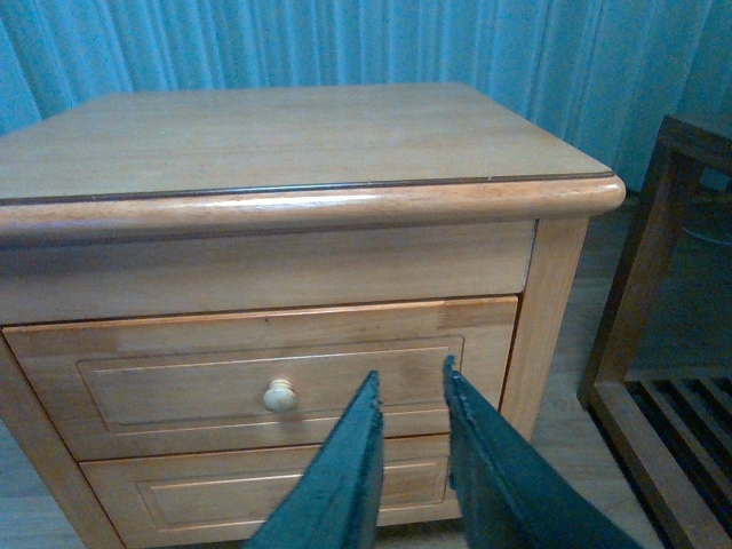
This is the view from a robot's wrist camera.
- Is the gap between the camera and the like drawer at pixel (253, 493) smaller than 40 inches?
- yes
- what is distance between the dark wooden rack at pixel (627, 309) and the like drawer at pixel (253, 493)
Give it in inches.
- 22.4 inches
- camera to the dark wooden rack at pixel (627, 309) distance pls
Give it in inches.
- 26.3 inches
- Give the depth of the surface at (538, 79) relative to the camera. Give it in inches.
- 50.0 inches
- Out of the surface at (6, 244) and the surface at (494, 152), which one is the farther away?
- the surface at (494, 152)
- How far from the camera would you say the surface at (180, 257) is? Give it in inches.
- 11.6 inches
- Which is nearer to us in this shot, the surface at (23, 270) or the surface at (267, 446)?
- the surface at (23, 270)
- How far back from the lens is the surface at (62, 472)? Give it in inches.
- 15.5 inches
